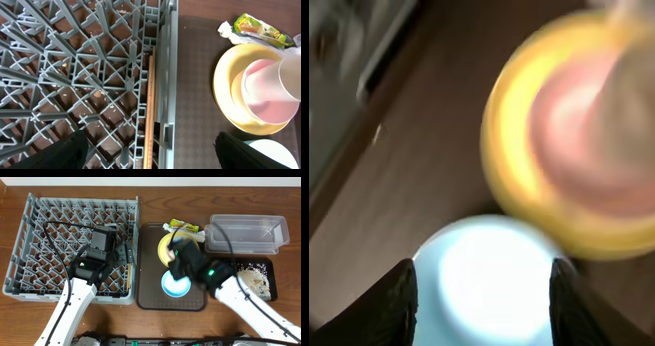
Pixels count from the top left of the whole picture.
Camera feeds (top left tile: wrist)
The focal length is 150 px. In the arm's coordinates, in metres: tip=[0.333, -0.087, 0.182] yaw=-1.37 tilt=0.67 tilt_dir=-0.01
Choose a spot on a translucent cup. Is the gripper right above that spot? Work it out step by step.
Translucent cup: pixel (291, 70)
Going straight down, the gripper lands at: (134, 123)
Gap right in the image ≈ 0.236 m
Gap up in the image ≈ 0.086 m
Image right, in the arm's axes = (cos(yaw), sin(yaw)) = (cos(-1.37), sin(-1.37)) = (0.199, -0.980)
Image up, in the arm's axes = (-sin(yaw), cos(yaw)) = (0.980, 0.199)
Move = gap right × image right + gap up × image up = 0.236 × (0.199, -0.980) + 0.086 × (0.980, 0.199) = (0.131, -0.214) m
Goal = tip + move = (0.333, -0.087) + (0.131, -0.214) = (0.464, -0.301) m
Distance to move = √(0.131² + (-0.214)²) = 0.251 m
Lined up (within 0.02 m)? 0.251 ≥ 0.02, so no
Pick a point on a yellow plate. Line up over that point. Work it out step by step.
Yellow plate: pixel (226, 88)
Going straight down, the gripper lands at: (134, 123)
Gap right in the image ≈ 0.178 m
Gap up in the image ≈ 0.068 m
Image right, in the arm's axes = (cos(yaw), sin(yaw)) = (cos(-1.37), sin(-1.37)) = (0.199, -0.980)
Image up, in the arm's axes = (-sin(yaw), cos(yaw)) = (0.980, 0.199)
Move = gap right × image right + gap up × image up = 0.178 × (0.199, -0.980) + 0.068 × (0.980, 0.199) = (0.102, -0.161) m
Goal = tip + move = (0.333, -0.087) + (0.102, -0.161) = (0.435, -0.248) m
Distance to move = √(0.102² + (-0.161)²) = 0.191 m
Lined up before moving (within 0.02 m)? 0.191 ≥ 0.02, so no
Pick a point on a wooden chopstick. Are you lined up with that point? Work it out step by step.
Wooden chopstick: pixel (150, 107)
Going straight down, the gripper lands at: (134, 123)
Gap right in the image ≈ 0.026 m
Gap up in the image ≈ 0.028 m
Image right, in the arm's axes = (cos(yaw), sin(yaw)) = (cos(-1.37), sin(-1.37)) = (0.199, -0.980)
Image up, in the arm's axes = (-sin(yaw), cos(yaw)) = (0.980, 0.199)
Move = gap right × image right + gap up × image up = 0.026 × (0.199, -0.980) + 0.028 × (0.980, 0.199) = (0.033, -0.020) m
Goal = tip + move = (0.333, -0.087) + (0.033, -0.020) = (0.366, -0.107) m
Distance to move = √(0.033² + (-0.020)²) = 0.039 m
Lined up (within 0.02 m)? 0.039 ≥ 0.02, so no
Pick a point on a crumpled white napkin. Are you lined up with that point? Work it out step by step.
Crumpled white napkin: pixel (226, 28)
Going straight down, the gripper lands at: (134, 123)
Gap right in the image ≈ 0.186 m
Gap up in the image ≈ 0.196 m
Image right, in the arm's axes = (cos(yaw), sin(yaw)) = (cos(-1.37), sin(-1.37)) = (0.199, -0.980)
Image up, in the arm's axes = (-sin(yaw), cos(yaw)) = (0.980, 0.199)
Move = gap right × image right + gap up × image up = 0.186 × (0.199, -0.980) + 0.196 × (0.980, 0.199) = (0.229, -0.143) m
Goal = tip + move = (0.333, -0.087) + (0.229, -0.143) = (0.562, -0.230) m
Distance to move = √(0.229² + (-0.143)²) = 0.270 m
Lined up (within 0.02 m)? 0.270 ≥ 0.02, so no
